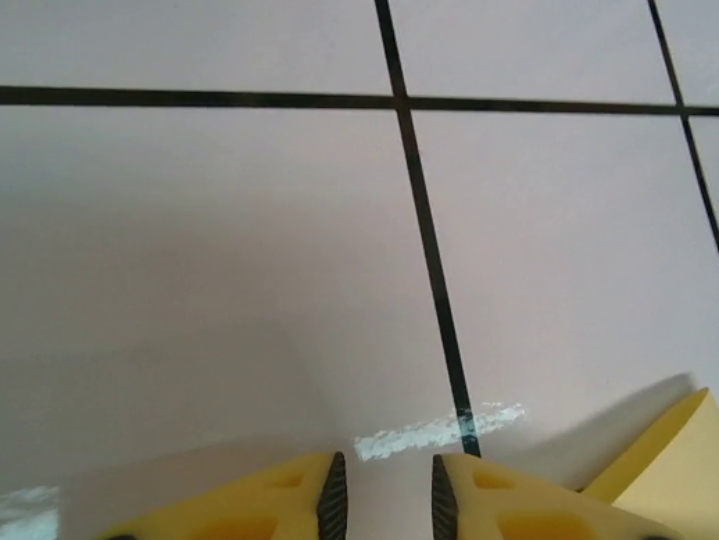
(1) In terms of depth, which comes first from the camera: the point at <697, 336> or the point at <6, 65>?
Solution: The point at <6, 65>.
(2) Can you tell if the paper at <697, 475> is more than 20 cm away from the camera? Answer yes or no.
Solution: No.
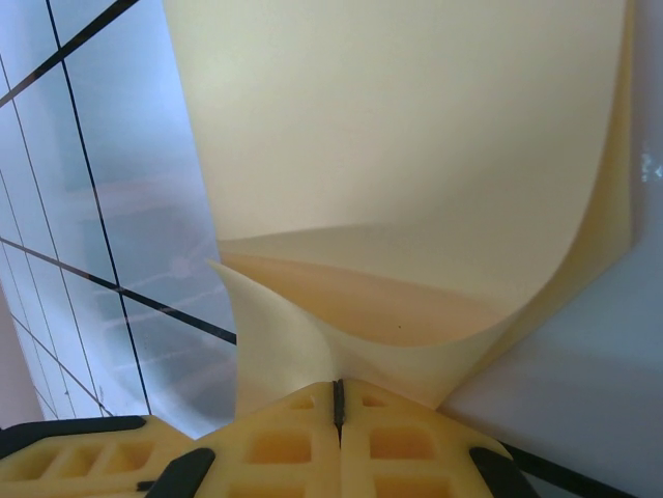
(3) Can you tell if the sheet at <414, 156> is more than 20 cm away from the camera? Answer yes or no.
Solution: No.
